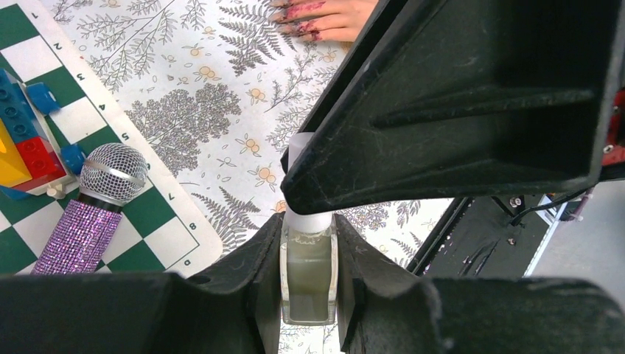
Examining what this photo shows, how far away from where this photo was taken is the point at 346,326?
0.084 metres

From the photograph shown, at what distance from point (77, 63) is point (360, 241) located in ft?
1.161

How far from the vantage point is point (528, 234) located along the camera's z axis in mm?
436

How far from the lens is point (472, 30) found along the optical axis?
0.074m

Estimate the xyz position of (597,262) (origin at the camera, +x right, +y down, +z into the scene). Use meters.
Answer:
(0.425, 0.124, 0.470)

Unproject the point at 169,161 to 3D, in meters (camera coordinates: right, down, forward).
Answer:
(-0.147, -0.020, 0.323)

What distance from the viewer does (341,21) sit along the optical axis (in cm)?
38.0

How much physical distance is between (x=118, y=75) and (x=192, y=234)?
0.594 ft

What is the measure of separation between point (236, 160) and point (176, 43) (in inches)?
5.82

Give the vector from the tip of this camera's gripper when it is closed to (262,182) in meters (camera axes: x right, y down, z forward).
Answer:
(-0.055, -0.016, 0.197)

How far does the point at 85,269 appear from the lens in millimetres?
256

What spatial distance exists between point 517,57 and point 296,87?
1.054 feet

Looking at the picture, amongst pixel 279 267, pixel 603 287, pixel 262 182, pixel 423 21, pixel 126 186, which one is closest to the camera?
pixel 423 21

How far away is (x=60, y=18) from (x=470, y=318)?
43.5 centimetres

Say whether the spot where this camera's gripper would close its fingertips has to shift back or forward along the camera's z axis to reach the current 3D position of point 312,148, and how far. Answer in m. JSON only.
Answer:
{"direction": "back", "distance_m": 0.062}

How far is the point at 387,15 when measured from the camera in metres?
0.092

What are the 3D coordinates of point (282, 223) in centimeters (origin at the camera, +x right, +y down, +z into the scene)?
(-1.2, 1.6, 12.0)

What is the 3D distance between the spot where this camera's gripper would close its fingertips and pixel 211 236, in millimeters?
201

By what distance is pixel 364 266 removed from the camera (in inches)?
3.33

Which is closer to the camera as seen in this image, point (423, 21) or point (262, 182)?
point (423, 21)

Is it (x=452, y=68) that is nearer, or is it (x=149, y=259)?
(x=452, y=68)

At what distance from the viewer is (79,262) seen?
25.1 centimetres

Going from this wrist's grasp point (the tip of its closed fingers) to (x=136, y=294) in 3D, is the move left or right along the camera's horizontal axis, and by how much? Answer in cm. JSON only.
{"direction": "left", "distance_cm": 1.6}

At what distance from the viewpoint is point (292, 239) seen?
10.9cm

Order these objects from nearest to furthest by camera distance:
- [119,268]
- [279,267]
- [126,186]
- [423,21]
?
[423,21]
[279,267]
[126,186]
[119,268]

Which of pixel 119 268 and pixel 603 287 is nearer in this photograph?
pixel 119 268

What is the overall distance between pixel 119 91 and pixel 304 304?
318 mm
